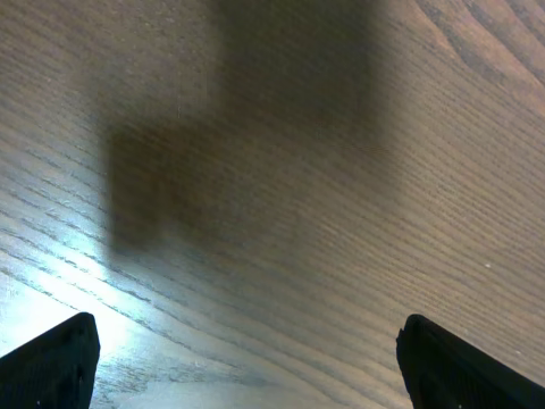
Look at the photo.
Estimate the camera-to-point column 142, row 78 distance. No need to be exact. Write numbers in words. Fifteen centimetres.
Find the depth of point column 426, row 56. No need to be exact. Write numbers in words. Eighteen centimetres.
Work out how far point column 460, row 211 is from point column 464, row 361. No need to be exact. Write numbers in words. Fourteen centimetres.
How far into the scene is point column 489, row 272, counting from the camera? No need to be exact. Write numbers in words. Twenty-one centimetres.
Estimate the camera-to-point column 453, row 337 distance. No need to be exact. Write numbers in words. Eight centimetres.
